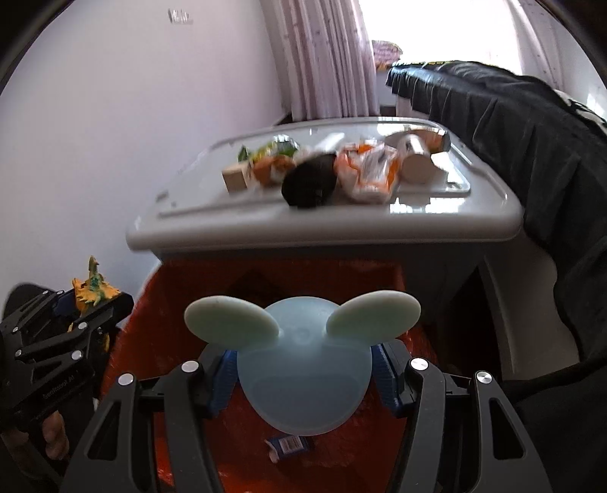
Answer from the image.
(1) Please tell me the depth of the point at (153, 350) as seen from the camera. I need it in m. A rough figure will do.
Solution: Roughly 0.28 m.
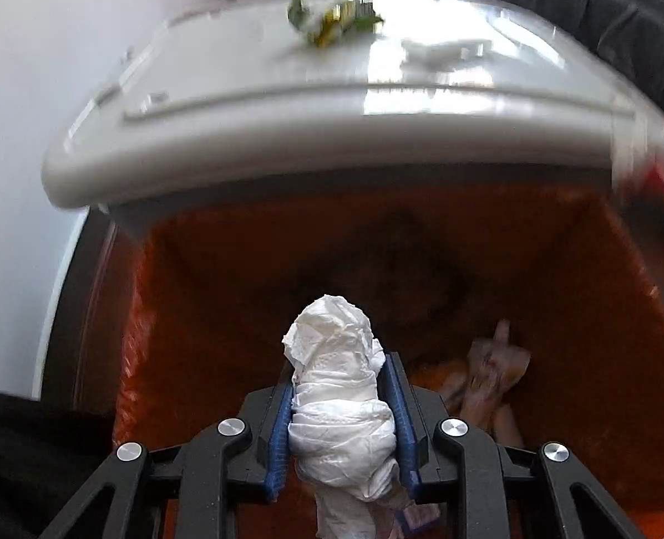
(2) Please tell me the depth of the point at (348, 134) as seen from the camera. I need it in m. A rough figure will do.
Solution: Roughly 0.18 m.
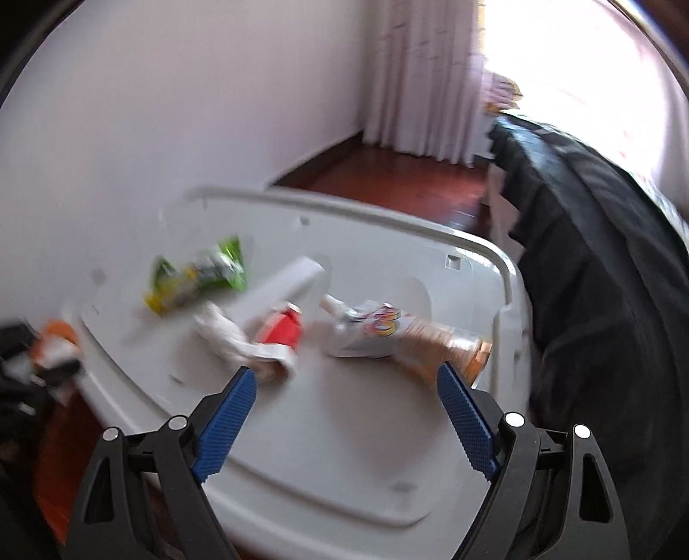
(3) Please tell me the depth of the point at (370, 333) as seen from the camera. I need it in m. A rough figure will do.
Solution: Roughly 0.22 m.
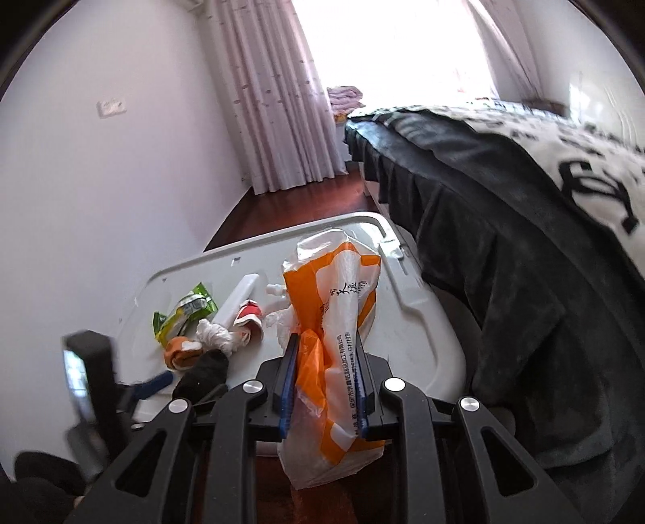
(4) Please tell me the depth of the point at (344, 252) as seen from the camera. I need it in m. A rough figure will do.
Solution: Roughly 0.12 m.
